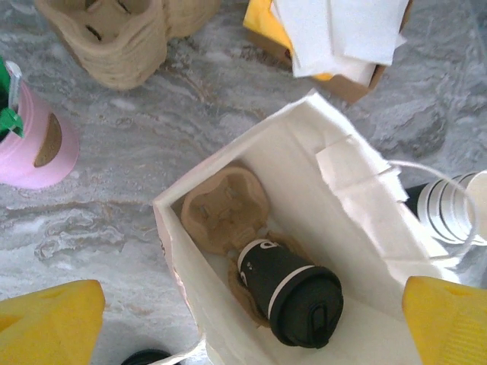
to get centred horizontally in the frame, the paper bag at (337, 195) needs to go left.
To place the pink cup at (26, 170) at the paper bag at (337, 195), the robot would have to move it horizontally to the right in the image.
